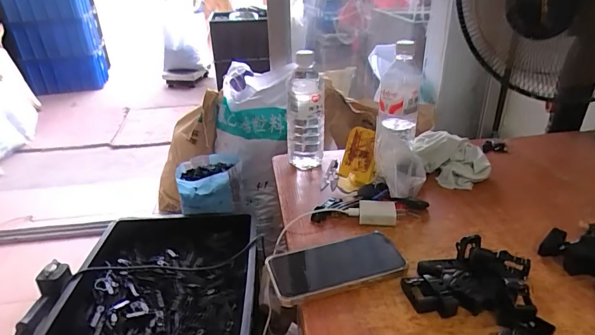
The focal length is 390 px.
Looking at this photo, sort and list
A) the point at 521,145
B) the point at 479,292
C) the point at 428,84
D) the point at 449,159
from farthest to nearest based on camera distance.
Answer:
the point at 428,84
the point at 521,145
the point at 449,159
the point at 479,292

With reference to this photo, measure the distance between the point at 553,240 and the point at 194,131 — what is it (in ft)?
3.777

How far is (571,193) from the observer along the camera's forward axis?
63.0 centimetres

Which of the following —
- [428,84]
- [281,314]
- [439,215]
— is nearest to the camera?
[439,215]

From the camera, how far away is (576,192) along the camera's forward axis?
63.2 centimetres

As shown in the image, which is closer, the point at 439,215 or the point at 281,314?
the point at 439,215

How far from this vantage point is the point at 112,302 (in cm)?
90.2

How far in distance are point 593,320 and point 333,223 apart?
0.324 metres

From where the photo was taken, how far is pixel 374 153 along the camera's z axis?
0.646 metres

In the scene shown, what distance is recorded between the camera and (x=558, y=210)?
0.592 m

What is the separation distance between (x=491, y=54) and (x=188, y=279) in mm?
1067

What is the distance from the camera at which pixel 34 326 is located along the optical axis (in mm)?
952

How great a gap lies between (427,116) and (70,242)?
141.1 cm

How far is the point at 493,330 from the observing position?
0.413 m

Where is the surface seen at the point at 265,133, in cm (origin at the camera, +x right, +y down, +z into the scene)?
(-10.5, -10.9, 127.8)

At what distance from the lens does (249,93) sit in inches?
55.02

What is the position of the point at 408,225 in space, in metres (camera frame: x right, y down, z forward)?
(0.162, 0.085, 0.578)

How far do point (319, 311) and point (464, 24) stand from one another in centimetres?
74.9

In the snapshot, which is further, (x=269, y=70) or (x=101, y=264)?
(x=269, y=70)

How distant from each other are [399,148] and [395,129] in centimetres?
6.0

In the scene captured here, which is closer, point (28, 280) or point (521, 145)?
point (521, 145)

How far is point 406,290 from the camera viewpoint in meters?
0.461

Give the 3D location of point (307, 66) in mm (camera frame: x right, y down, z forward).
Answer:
(17, -173, 678)
